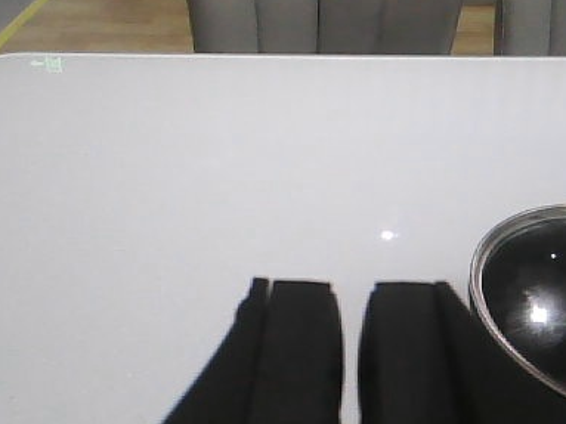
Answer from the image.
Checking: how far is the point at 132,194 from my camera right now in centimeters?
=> 62.4 centimetres
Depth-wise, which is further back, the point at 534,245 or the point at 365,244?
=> the point at 365,244
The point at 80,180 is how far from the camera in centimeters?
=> 64.3 centimetres
